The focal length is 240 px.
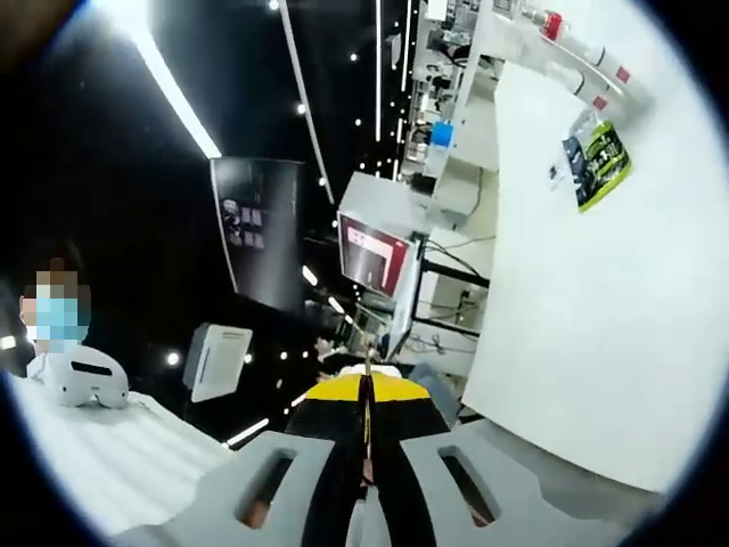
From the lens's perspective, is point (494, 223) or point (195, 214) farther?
point (494, 223)

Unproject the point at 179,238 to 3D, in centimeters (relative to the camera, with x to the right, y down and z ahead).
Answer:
(-176.2, -28.5, 174.7)

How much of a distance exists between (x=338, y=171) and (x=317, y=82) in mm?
1933

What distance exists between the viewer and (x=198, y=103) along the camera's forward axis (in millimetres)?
1306

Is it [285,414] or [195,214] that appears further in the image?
[285,414]

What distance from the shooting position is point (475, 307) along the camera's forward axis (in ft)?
7.175

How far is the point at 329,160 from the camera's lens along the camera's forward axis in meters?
3.908

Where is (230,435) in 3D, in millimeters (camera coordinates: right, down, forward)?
(-2434, 2982, 3010)

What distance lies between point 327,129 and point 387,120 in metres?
2.280

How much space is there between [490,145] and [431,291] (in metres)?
1.902

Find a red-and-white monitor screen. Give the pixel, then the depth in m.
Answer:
(374,253), 0.734 m

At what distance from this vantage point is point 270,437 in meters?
0.056

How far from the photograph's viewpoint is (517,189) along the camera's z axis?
0.468 meters

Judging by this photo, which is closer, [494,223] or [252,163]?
[252,163]

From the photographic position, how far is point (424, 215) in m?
4.342

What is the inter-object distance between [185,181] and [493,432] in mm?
2477

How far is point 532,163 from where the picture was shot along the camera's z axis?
1.310 ft

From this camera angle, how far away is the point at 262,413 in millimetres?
4036
